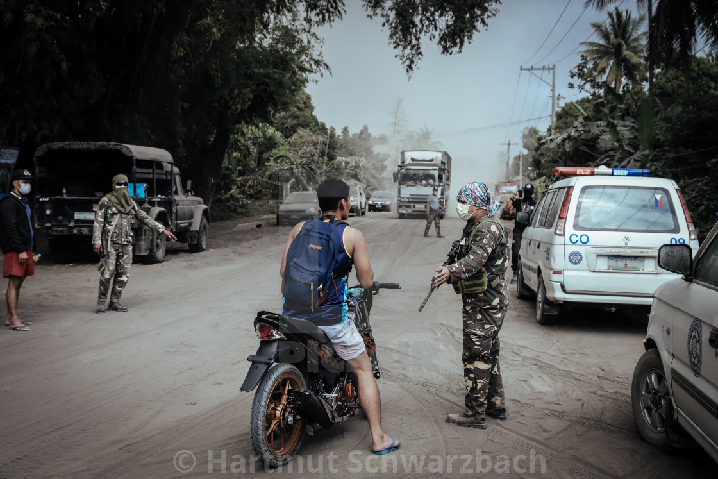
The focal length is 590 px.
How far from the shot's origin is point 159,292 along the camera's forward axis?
34.7 feet

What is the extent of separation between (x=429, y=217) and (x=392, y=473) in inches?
699

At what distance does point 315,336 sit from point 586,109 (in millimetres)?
46792

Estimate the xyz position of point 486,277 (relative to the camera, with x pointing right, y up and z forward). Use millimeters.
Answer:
(970, -288, 4523)

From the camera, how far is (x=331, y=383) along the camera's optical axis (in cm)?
416

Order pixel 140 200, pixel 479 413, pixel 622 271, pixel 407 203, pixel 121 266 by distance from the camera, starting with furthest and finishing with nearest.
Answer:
1. pixel 407 203
2. pixel 140 200
3. pixel 121 266
4. pixel 622 271
5. pixel 479 413

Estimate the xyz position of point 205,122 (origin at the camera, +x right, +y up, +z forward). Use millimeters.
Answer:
(-5598, 4277, 21641)

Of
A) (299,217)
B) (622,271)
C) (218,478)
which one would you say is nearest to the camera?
(218,478)

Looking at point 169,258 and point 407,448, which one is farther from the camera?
point 169,258

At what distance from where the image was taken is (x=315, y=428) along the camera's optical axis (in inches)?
168

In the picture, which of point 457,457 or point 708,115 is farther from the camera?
point 708,115

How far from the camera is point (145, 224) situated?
354 inches

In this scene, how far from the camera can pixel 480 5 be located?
16922 mm

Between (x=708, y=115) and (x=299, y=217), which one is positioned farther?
(x=299, y=217)

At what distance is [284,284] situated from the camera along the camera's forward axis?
390 centimetres

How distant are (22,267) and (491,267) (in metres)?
6.07

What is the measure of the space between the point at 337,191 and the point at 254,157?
124ft

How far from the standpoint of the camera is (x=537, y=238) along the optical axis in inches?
339

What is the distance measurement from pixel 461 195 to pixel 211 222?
2400 centimetres

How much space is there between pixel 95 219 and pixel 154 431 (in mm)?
5186

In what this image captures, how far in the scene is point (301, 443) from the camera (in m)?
4.15

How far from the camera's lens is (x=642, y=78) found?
44000 millimetres

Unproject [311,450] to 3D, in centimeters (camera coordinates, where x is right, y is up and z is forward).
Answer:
(-33, -145, 408)
